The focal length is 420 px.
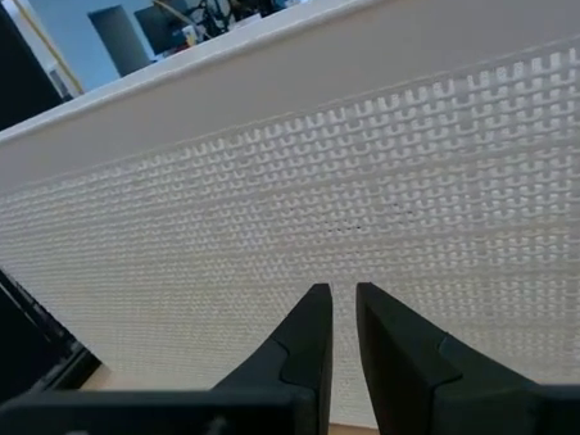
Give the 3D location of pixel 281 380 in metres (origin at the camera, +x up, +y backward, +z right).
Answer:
(-0.024, -0.060, -0.001)

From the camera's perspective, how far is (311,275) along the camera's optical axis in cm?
15.8

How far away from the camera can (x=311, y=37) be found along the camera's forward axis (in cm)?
10.3

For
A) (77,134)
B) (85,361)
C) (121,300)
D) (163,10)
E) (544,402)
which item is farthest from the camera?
(163,10)

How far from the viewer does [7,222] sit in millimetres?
193

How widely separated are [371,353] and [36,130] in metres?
0.14

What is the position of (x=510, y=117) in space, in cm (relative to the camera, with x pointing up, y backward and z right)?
(2.5, -10.1, 5.5)

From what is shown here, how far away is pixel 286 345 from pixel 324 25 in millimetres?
75

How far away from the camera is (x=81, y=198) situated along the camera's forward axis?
165mm

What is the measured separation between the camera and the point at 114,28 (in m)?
3.88

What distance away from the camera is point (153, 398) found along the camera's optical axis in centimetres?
3.6

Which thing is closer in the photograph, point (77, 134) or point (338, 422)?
point (77, 134)

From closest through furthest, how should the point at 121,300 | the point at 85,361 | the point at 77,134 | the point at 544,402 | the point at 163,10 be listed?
1. the point at 544,402
2. the point at 77,134
3. the point at 121,300
4. the point at 85,361
5. the point at 163,10

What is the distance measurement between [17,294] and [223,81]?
2300 mm

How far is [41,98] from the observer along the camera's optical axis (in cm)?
213.0

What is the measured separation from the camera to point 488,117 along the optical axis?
0.10 metres

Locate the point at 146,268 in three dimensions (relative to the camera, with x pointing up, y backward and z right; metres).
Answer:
(-0.023, -0.186, -0.063)

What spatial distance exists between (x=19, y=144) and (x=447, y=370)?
0.531ft

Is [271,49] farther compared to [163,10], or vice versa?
[163,10]

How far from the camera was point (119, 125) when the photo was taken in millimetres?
137

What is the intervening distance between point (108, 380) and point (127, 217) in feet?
0.91

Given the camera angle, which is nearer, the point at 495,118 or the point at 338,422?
the point at 495,118

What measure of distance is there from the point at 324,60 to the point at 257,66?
0.02 m
